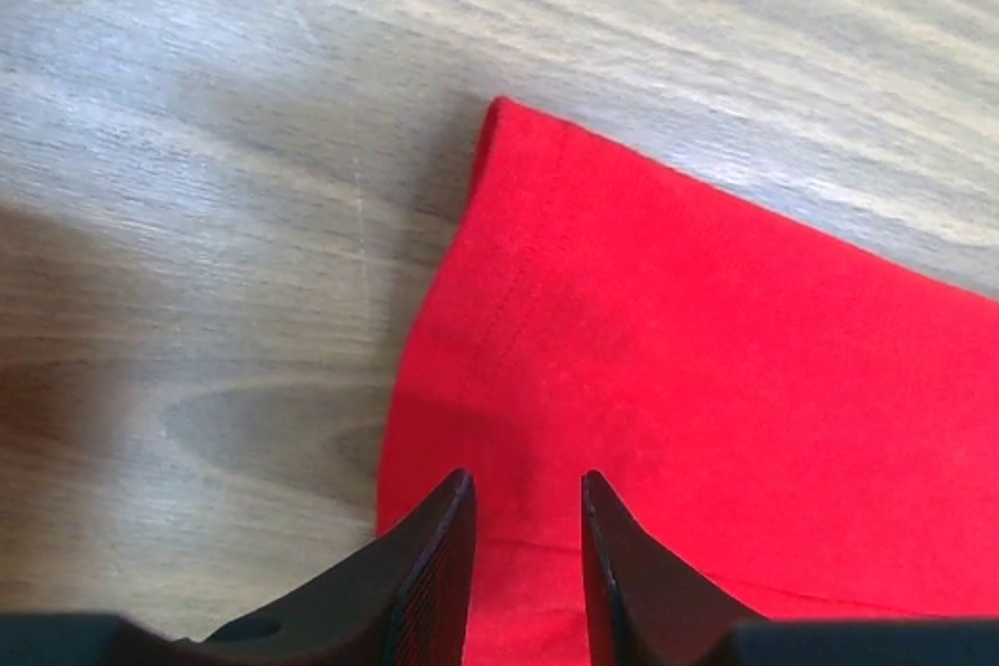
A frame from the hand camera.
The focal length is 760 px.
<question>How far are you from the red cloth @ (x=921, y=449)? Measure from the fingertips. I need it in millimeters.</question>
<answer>120</answer>
